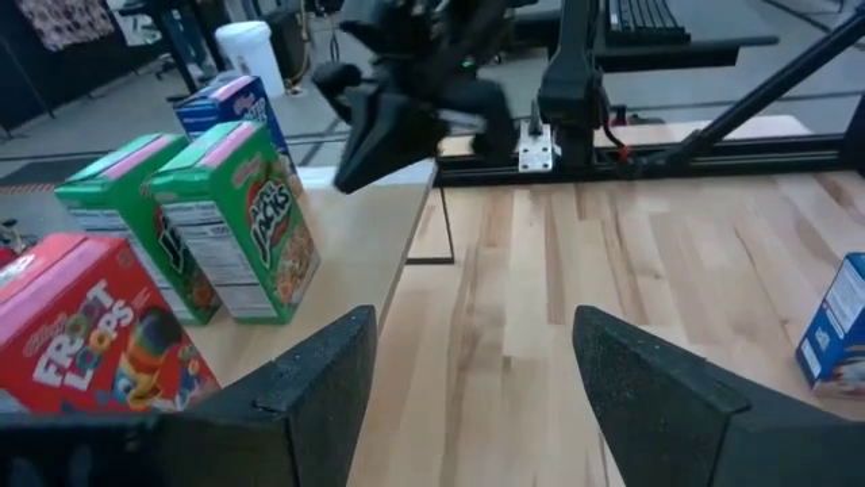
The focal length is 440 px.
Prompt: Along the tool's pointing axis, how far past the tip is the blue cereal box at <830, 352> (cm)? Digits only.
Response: 19.2

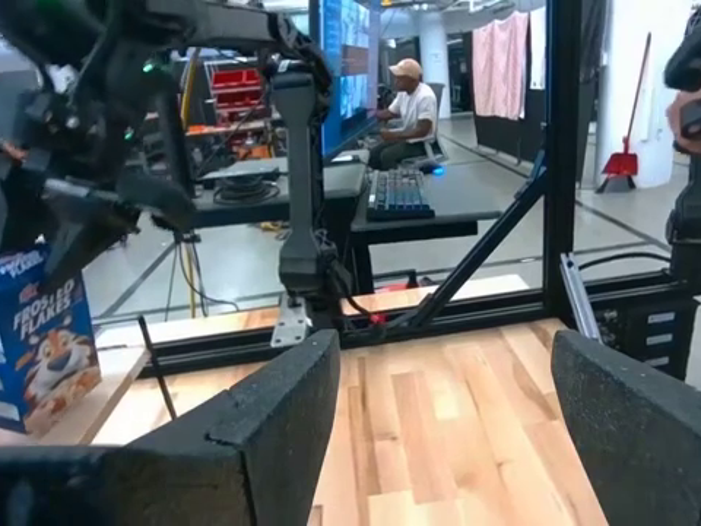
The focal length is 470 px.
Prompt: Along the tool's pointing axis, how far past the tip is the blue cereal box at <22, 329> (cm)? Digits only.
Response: 19.7

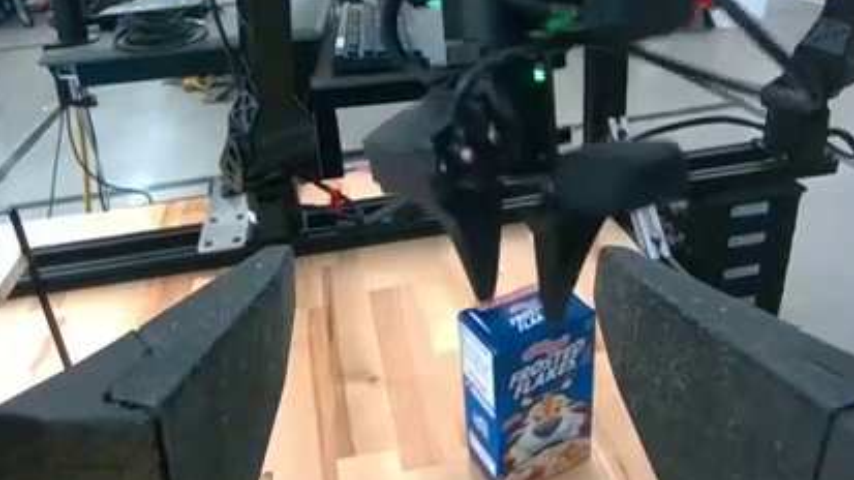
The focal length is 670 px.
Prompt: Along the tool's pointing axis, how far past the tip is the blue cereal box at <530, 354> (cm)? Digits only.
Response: 22.6

